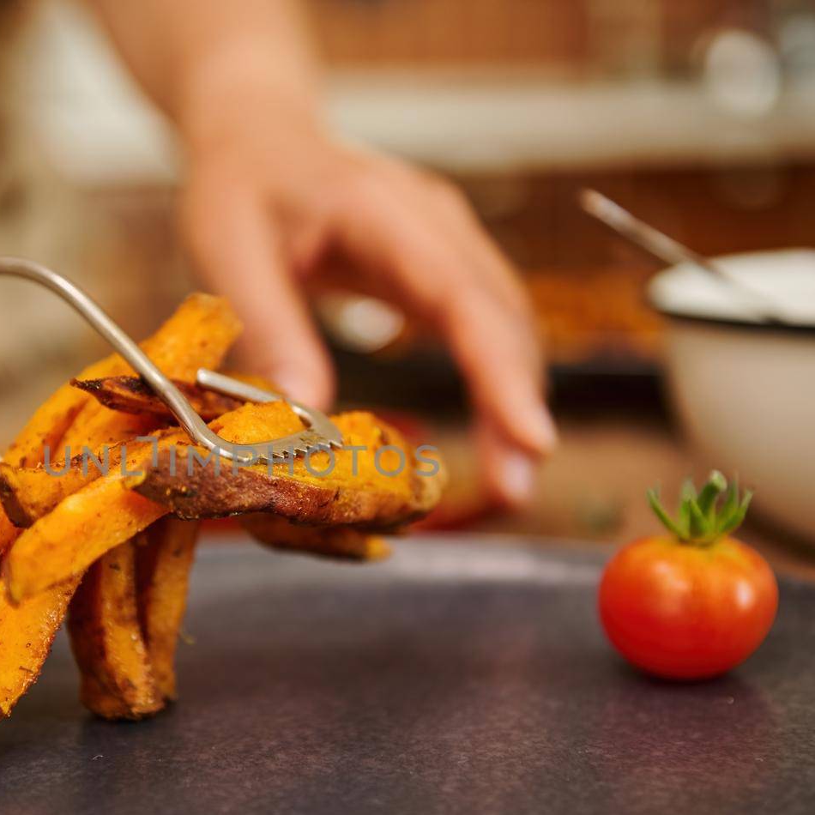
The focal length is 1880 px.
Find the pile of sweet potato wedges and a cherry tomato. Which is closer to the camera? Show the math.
Pile of sweet potato wedges: at (118, 542), depth ~ 34.1 cm
Cherry tomato: at (691, 592), depth ~ 38.8 cm
Compare the depths: 34.1 < 38.8
Closer: pile of sweet potato wedges
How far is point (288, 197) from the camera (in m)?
0.569
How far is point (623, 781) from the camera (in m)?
0.338
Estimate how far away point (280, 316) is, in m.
0.535
